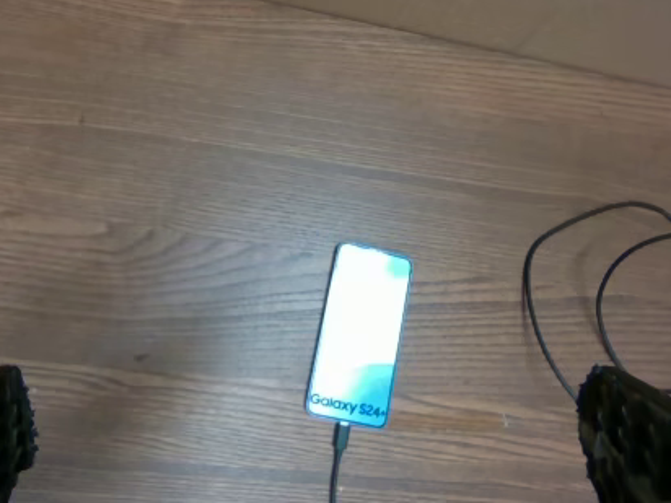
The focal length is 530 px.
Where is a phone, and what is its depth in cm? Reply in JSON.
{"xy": [364, 314], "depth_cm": 49.1}
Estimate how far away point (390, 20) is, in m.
0.563
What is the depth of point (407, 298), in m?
0.509
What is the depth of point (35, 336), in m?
0.439
